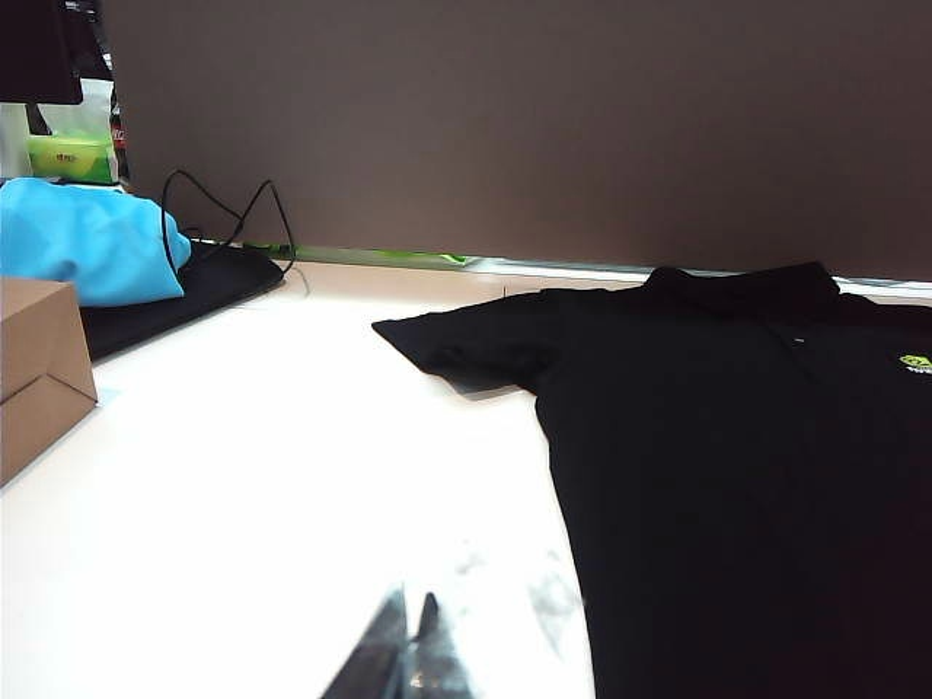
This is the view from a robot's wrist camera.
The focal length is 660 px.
Do you know how far the fingertips are from the cardboard box located at column 40, row 370?
A) 39.5 centimeters B) 25.3 centimeters C) 10.3 centimeters D) 16.2 centimeters
Answer:
A)
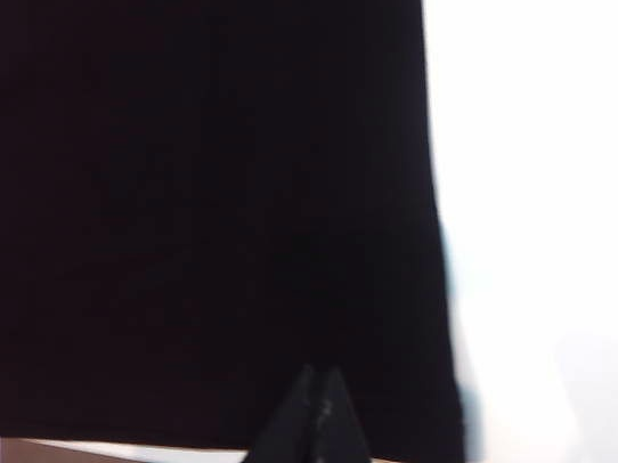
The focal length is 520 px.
Do you know how far the fingertips are from the shirt located at column 205, row 165?
A) 16.2 centimeters B) 26.9 centimeters
Answer:
A)
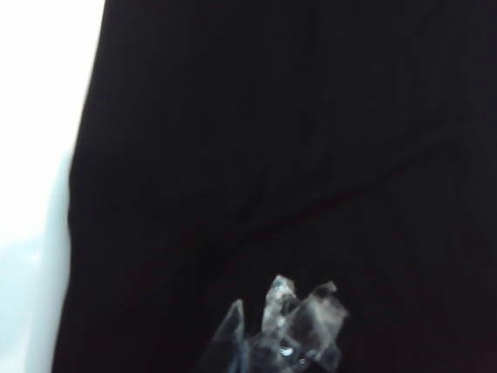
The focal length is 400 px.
Do you know how far the fingertips are from the black fabric located at column 306, row 128?
A) 6.9 centimeters B) 14.0 centimeters C) 9.9 centimeters
Answer:
B)
